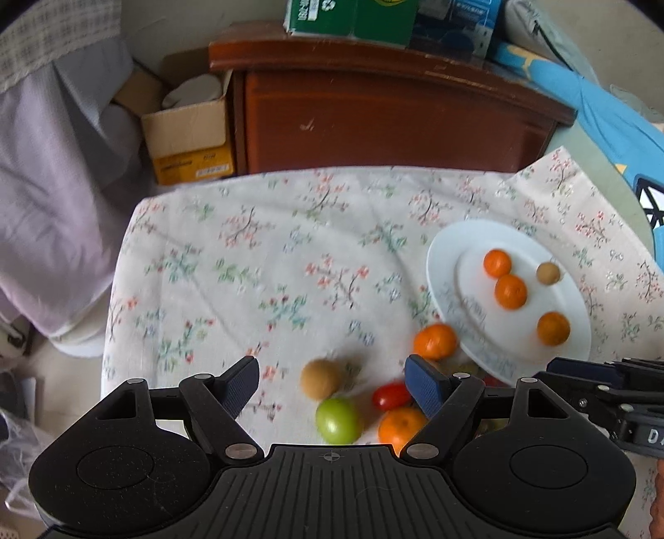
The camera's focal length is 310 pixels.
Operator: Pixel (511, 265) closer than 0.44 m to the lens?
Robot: Yep.
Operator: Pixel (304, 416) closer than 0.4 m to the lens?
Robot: Yep.
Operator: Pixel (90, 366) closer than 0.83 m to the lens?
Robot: Yep.
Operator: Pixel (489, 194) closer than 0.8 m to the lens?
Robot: Yep.
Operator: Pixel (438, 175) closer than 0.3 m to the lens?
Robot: Nope.
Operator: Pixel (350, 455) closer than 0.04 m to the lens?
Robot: Nope.
